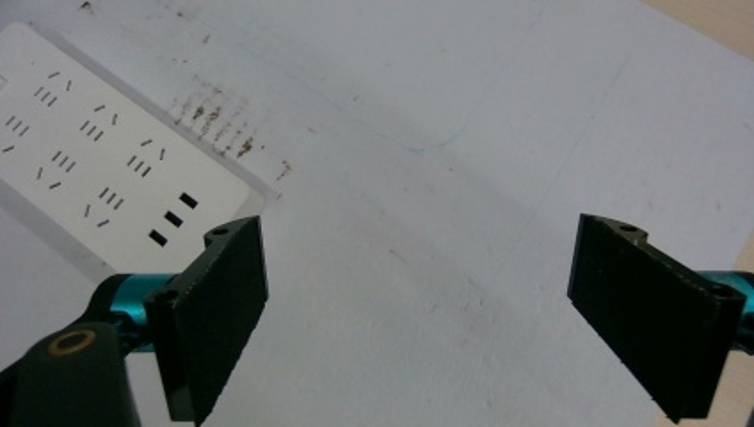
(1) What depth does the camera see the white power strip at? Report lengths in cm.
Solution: roughly 23.6 centimetres
